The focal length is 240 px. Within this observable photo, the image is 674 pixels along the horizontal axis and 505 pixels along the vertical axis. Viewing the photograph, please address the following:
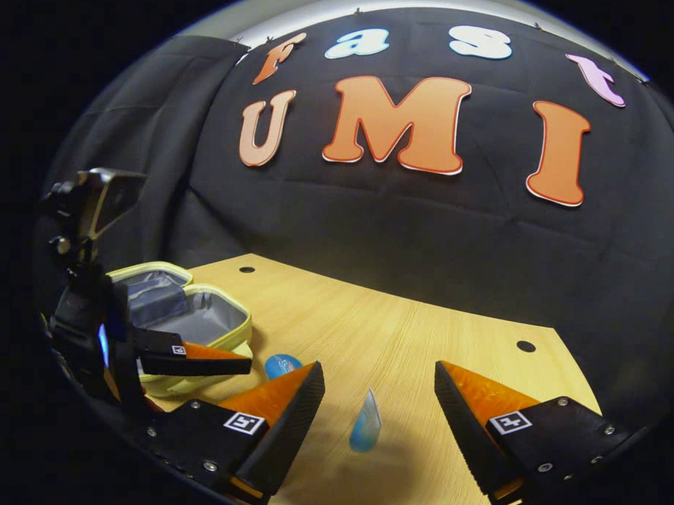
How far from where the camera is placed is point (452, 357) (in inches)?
14.19

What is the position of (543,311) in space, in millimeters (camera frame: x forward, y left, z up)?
(417, -524, -170)

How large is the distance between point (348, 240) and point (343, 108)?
0.42 metres

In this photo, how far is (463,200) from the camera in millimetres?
454

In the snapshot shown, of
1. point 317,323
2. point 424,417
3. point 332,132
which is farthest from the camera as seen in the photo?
point 332,132

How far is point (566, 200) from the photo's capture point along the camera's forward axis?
1.052 feet

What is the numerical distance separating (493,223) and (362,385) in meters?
0.46

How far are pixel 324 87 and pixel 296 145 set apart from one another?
0.23 metres

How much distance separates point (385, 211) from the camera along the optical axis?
21.86 inches

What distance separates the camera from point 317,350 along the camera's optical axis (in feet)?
1.26

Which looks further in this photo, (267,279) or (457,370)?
(267,279)

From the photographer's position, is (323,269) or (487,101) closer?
(487,101)

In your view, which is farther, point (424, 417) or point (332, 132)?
point (332, 132)

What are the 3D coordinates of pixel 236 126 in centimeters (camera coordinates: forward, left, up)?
(74.0, 41.5, 54.8)

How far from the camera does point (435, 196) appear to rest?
0.48m

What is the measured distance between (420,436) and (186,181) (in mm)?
1264

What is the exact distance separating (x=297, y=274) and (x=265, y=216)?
244mm

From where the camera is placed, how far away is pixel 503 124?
1.149 feet

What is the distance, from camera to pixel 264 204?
73.6cm

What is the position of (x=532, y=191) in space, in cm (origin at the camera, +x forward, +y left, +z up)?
(36.4, -41.1, 15.9)

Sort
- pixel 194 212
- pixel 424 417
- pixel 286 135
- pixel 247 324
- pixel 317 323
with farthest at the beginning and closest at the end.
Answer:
pixel 194 212 → pixel 286 135 → pixel 317 323 → pixel 247 324 → pixel 424 417

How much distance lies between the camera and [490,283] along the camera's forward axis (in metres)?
0.48

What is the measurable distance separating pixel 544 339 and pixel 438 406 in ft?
1.27
